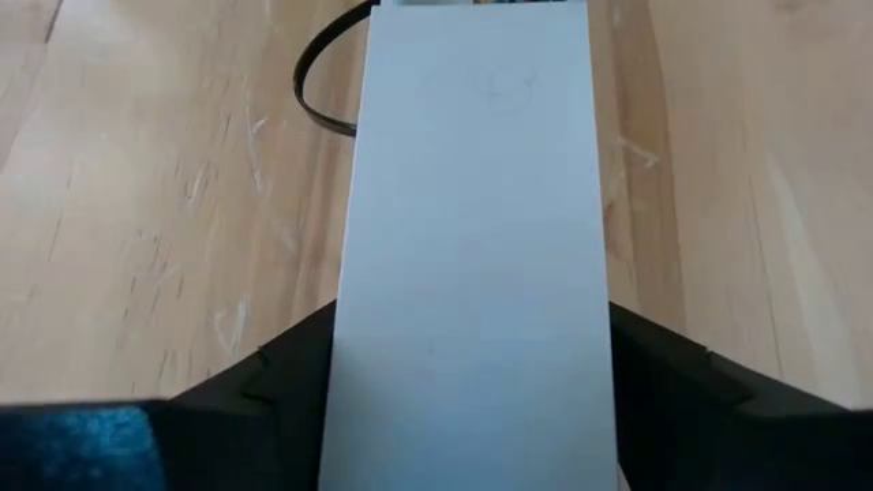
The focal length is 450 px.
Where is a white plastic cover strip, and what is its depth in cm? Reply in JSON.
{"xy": [471, 393], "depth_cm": 7.8}
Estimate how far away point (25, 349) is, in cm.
14.6
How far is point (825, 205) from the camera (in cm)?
13.3
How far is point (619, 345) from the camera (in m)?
0.087
